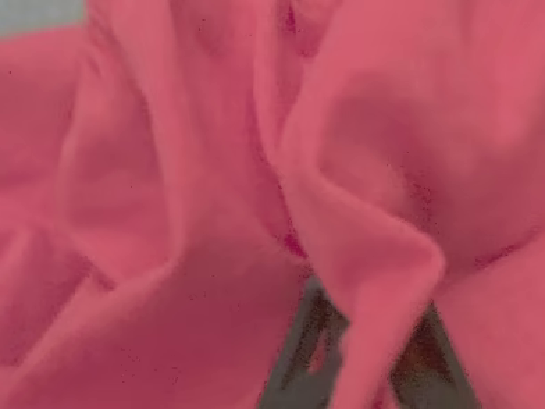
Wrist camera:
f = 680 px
What is the distance between the camera and the spot at pixel (22,174), in metres? No need to be exact.
Answer: 0.14 m
How far from the camera would you say the spot at pixel (9,205) is, in metres? No need to be exact.
Answer: 0.14 m
How far does the spot at pixel (478,216) sit from the spot at pixel (46,205), in metres? No need to be exact.
Answer: 0.08 m
The spot at pixel (478,216) is how far from the camera, in metres? No need to be exact.
Answer: 0.11 m
Along the viewing direction, how far away is the spot at pixel (501,202), in metres? No need to be exact.
Answer: 0.11 m
Find the distance between the spot at pixel (264,22) and the spot at pixel (22,174). Use metres. No need to be exact.
Answer: 0.06 m
The spot at pixel (9,205) is how far from the spot at pixel (501,202), in metres? No need to be exact.
Answer: 0.09 m
What's the distance to the spot at pixel (53,106) from the camera position, in metres? No need to be exact.
Answer: 0.14 m
